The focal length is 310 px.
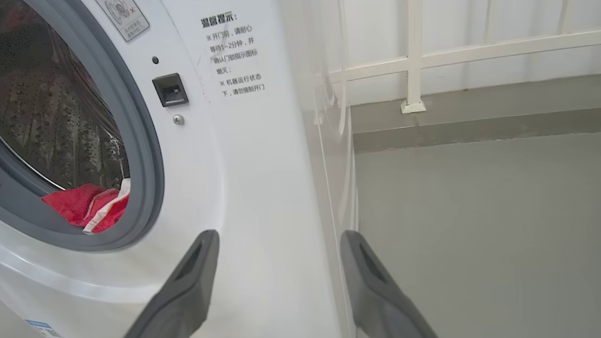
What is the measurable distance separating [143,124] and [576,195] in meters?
0.809

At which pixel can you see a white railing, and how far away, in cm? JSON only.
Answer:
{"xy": [413, 47], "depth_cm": 83.4}

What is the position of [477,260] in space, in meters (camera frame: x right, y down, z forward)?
(0.313, 0.164, 0.560)

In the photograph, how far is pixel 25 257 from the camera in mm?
362

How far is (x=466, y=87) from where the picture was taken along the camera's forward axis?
963mm

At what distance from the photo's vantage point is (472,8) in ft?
2.675

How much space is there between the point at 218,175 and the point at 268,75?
0.307ft

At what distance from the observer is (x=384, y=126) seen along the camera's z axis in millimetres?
893

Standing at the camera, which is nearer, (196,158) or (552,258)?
(196,158)

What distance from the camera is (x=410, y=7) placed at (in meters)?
0.772

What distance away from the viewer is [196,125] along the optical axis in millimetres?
221

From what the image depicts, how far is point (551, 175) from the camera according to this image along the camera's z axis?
71.9cm

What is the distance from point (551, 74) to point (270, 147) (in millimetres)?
1048

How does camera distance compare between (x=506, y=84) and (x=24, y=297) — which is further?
(x=506, y=84)

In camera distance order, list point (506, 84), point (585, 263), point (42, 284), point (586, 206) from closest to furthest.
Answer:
point (42, 284), point (585, 263), point (586, 206), point (506, 84)

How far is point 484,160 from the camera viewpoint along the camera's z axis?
0.805 m

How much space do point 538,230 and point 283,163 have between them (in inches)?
24.04

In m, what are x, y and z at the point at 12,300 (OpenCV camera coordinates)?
(-0.463, 0.212, 0.420)
